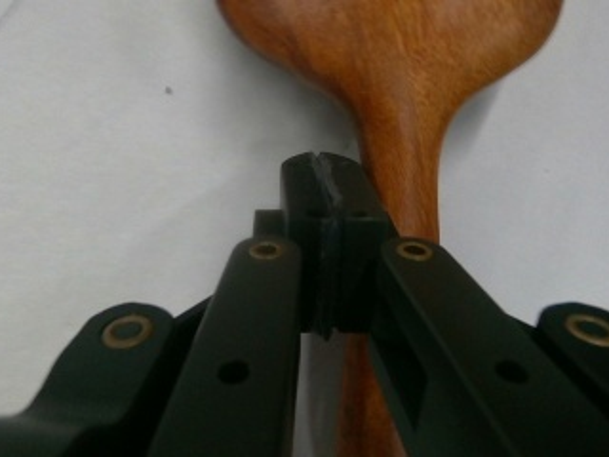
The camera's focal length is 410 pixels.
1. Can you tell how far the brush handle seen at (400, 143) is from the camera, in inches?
around 3.2 in
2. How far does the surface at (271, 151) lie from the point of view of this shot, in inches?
around 4.5 in
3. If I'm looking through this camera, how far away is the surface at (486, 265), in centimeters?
around 12.6 cm
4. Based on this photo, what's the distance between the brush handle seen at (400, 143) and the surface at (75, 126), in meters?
around 0.080 m
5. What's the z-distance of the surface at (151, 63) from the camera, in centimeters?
around 10.7 cm
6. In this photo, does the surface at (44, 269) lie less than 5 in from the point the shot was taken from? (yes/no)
yes
